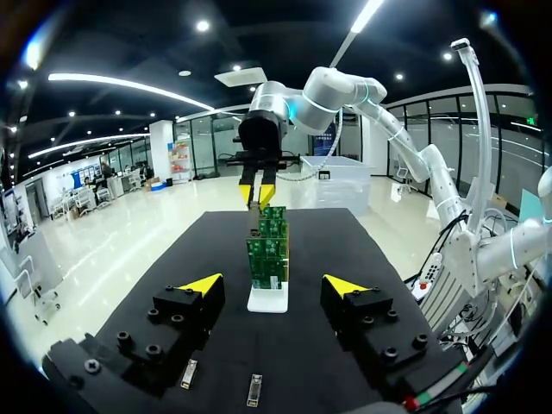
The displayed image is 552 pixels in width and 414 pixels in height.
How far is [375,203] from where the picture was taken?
10.500ft

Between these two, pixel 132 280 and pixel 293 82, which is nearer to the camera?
pixel 132 280

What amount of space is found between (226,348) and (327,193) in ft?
7.786

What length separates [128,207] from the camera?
3.592 m

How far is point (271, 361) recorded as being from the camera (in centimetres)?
21.0

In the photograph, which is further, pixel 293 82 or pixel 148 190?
pixel 148 190

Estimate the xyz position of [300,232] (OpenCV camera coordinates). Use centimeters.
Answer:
(8.1, 7.9, 63.1)

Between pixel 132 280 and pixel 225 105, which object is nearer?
pixel 132 280

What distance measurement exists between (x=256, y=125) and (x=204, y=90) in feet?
15.171

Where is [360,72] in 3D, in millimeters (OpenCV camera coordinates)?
(1721, -2862, 2689)

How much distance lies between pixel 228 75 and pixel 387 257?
3.939 meters

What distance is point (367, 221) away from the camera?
8.189 ft

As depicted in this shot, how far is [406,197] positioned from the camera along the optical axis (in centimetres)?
356.1

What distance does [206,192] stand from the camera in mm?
4202

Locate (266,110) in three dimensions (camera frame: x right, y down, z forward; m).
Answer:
(-0.020, -0.174, 0.284)

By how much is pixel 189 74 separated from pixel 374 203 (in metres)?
4.358

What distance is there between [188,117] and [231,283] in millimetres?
6297

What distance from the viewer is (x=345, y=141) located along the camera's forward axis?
200.89 inches

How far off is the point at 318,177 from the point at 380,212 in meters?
1.387

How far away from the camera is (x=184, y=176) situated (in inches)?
205.75

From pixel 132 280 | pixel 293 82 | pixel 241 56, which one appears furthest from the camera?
pixel 293 82

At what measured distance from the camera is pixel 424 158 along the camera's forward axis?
0.558 metres

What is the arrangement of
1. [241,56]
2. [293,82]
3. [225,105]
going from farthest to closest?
[225,105]
[293,82]
[241,56]
